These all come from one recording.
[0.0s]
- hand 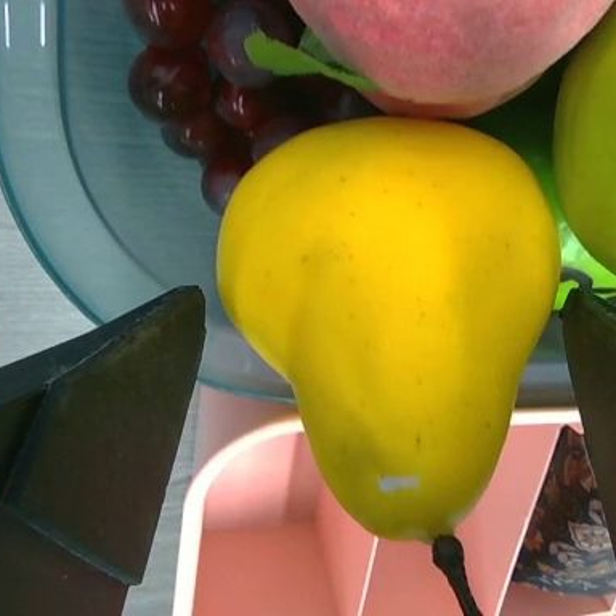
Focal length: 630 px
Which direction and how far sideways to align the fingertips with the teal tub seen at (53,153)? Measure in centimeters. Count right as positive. -6.8
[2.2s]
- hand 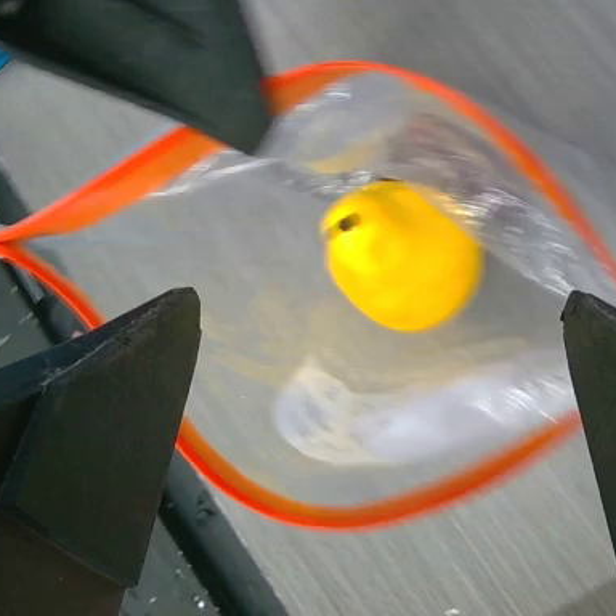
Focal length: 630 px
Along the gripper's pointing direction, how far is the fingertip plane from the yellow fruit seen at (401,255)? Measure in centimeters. 8.5
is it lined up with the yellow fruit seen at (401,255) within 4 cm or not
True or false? False
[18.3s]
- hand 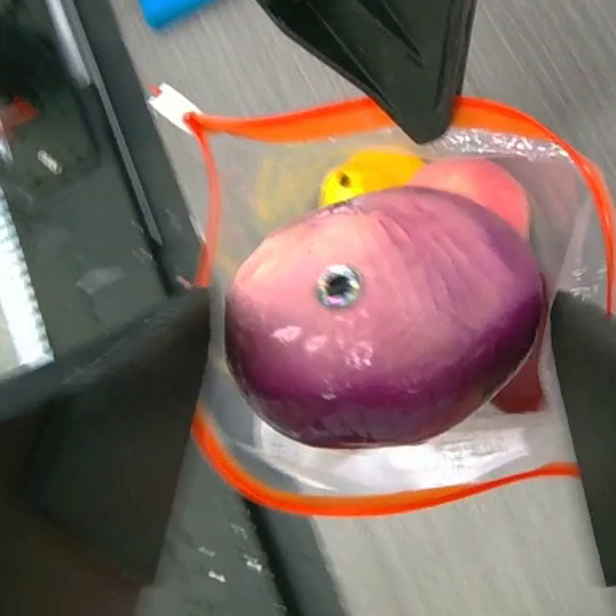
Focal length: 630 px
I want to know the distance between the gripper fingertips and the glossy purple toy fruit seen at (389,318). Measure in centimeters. 2.5
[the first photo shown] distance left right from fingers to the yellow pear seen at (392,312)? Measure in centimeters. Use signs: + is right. 0.3
